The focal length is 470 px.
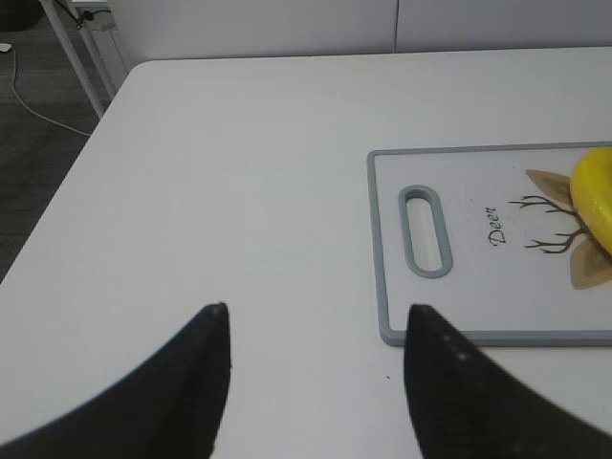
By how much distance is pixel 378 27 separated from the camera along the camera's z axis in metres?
0.650

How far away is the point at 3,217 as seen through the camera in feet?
4.958

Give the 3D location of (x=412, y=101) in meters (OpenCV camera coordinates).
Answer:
(0.129, -0.140, 0.587)

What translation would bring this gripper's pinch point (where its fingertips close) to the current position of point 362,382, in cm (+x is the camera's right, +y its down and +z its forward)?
(3.9, 9.5, 23.5)

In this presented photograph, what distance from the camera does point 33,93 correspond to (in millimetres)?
2002

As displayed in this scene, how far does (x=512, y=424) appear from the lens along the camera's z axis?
0.227ft

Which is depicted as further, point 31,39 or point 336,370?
point 31,39

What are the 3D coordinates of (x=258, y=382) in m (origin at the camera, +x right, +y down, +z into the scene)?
(-0.039, 0.130, 0.361)

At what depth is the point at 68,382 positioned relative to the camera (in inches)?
14.71

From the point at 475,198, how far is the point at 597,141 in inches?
6.53

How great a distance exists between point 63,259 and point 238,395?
23.2 cm

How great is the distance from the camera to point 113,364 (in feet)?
1.252

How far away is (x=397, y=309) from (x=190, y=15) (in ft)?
1.646

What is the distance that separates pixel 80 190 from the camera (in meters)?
0.526

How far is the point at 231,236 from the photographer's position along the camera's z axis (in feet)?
1.519

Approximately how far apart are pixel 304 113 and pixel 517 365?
373 millimetres

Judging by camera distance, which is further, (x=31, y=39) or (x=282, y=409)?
(x=31, y=39)

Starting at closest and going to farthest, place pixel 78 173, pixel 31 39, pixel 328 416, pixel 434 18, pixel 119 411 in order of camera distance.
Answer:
pixel 119 411
pixel 328 416
pixel 78 173
pixel 434 18
pixel 31 39

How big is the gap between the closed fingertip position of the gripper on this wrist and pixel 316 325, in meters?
0.277

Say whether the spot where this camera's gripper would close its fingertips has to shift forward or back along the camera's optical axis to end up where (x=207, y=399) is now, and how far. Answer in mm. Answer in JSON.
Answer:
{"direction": "back", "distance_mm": 21}

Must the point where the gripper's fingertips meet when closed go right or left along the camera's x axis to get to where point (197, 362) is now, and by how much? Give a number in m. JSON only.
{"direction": "left", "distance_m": 0.024}

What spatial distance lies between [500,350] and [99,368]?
0.317m

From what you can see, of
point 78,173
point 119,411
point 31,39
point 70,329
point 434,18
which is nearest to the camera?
point 119,411

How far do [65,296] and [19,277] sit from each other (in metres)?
0.059

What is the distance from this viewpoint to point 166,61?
70.4cm

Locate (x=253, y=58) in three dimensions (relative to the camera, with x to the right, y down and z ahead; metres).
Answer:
(-0.081, -0.228, 0.690)

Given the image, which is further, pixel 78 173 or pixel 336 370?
pixel 78 173
